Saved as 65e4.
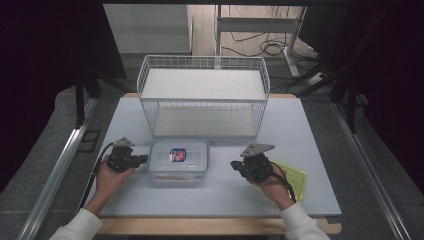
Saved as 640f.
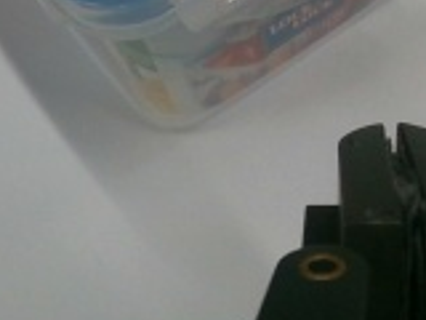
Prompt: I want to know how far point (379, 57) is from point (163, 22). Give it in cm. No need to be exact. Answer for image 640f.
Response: Roughly 9cm

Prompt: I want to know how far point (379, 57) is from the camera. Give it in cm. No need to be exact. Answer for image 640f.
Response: Roughly 21cm

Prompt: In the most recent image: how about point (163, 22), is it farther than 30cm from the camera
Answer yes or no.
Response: No

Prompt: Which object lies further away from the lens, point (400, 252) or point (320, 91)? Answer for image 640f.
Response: Point (320, 91)

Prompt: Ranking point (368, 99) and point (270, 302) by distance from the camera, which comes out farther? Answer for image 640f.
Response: Point (368, 99)

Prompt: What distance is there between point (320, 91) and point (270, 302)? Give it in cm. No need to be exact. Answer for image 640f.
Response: Roughly 15cm

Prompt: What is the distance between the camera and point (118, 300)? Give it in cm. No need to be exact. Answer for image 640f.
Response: Roughly 18cm

